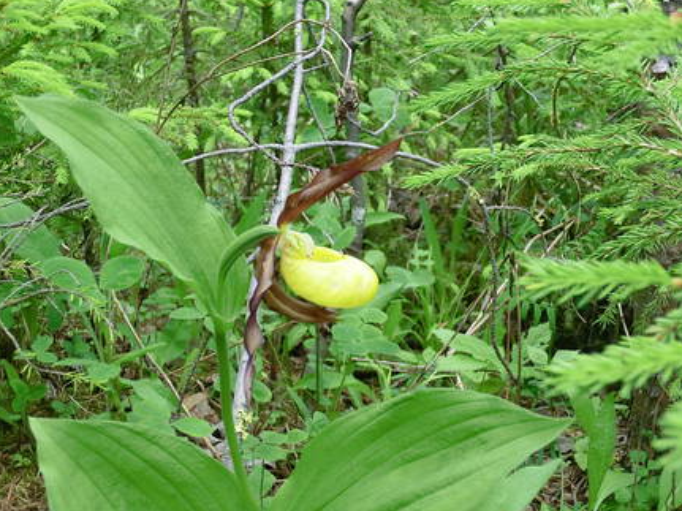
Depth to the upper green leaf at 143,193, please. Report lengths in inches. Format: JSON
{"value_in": 16.0}

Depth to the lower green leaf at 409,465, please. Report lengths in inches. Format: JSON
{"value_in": 16.5}

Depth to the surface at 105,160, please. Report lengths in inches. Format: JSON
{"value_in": 15.7}

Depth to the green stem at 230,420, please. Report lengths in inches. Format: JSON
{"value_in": 16.4}

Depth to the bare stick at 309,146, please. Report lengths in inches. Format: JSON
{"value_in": 20.9}

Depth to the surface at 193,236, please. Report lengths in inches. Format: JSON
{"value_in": 16.3}

